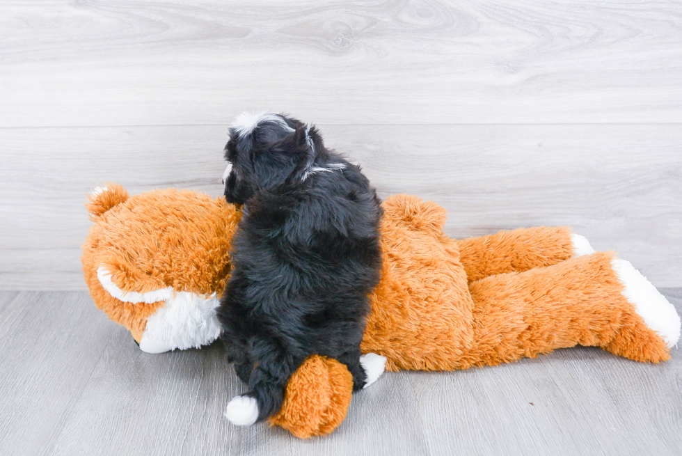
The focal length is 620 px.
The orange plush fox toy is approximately 28cm in width.
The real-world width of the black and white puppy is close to 15cm.
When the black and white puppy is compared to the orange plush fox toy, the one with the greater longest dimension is the orange plush fox toy.
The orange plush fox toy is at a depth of 70cm.
